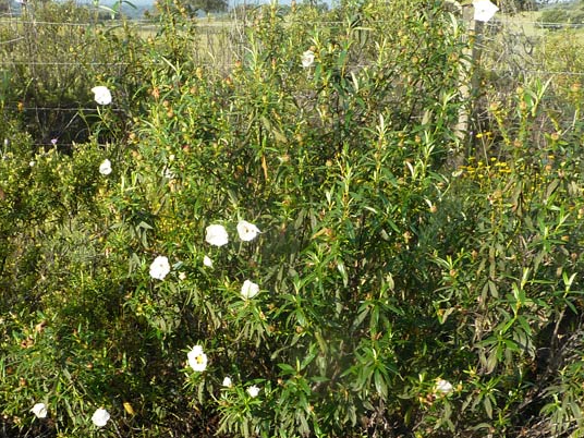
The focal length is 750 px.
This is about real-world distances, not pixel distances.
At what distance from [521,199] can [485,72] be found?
0.64m

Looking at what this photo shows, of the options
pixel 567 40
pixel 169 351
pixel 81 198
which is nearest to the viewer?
pixel 169 351

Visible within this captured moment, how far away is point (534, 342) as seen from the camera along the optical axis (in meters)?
2.39

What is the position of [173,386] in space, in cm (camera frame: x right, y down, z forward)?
(-39, 55, 243)

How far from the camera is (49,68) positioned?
23.0 ft

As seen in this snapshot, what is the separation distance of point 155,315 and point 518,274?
1.08 m

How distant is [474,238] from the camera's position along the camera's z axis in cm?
216

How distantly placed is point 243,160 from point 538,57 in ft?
14.1

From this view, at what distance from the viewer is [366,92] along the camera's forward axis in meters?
2.28

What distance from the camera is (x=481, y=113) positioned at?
3.25 meters

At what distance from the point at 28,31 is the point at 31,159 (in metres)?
4.50

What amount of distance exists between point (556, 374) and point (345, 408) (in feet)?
3.02

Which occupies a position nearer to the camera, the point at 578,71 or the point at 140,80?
the point at 140,80

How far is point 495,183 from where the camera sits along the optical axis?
2.18 m

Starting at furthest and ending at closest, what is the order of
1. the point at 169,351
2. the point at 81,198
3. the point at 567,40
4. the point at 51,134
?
1. the point at 567,40
2. the point at 51,134
3. the point at 81,198
4. the point at 169,351

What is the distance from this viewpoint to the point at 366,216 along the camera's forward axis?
2.07 m

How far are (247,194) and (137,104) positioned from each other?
0.59 meters

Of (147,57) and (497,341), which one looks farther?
(147,57)

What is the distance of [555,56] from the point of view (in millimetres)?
6860

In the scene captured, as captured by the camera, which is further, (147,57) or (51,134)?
(51,134)

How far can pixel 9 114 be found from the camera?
4.45 meters

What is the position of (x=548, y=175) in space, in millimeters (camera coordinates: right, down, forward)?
(708, -117, 2070)

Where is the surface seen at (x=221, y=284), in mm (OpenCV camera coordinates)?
(-193, 182, 2045)
